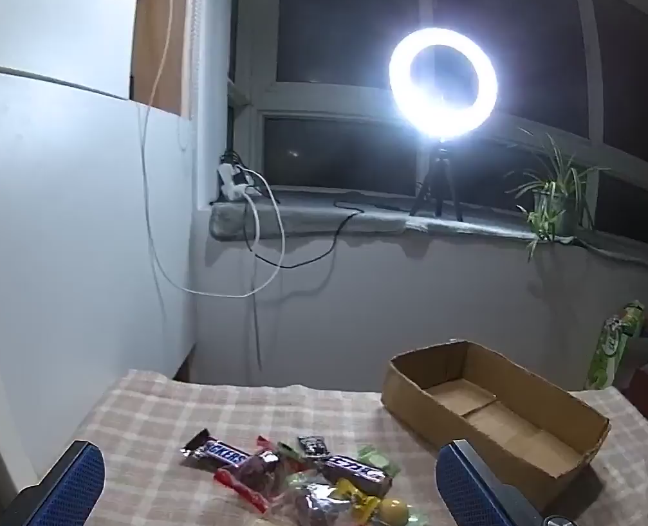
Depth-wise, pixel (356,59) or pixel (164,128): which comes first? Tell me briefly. Out of pixel (356,59) and pixel (164,128), closest to the camera is pixel (164,128).
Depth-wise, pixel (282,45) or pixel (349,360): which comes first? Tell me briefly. Out of pixel (282,45) and pixel (349,360), closest to the camera is pixel (349,360).
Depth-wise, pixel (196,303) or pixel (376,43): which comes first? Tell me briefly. Out of pixel (196,303) and pixel (376,43), closest to the camera is pixel (196,303).
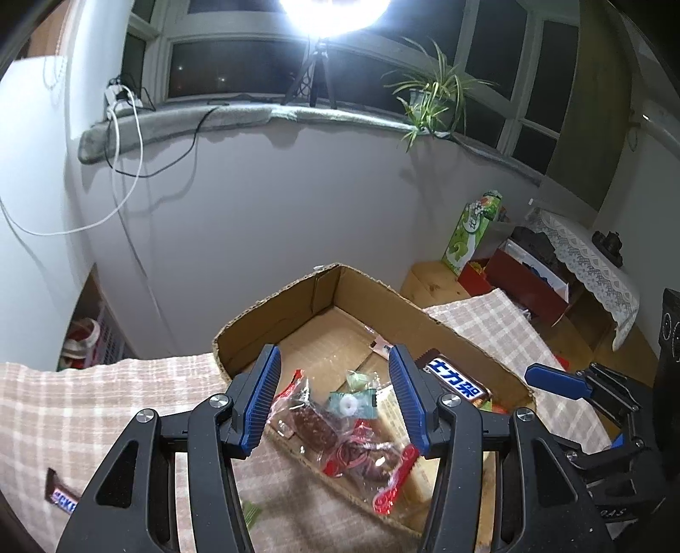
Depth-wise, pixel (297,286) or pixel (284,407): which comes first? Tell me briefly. Out of pixel (297,286) and pixel (284,407), closest to the camera is pixel (284,407).
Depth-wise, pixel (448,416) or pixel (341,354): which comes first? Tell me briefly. Out of pixel (448,416) and pixel (341,354), closest to the camera is pixel (448,416).
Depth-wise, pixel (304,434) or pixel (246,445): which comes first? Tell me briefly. Out of pixel (304,434) and pixel (246,445), closest to the camera is pixel (246,445).
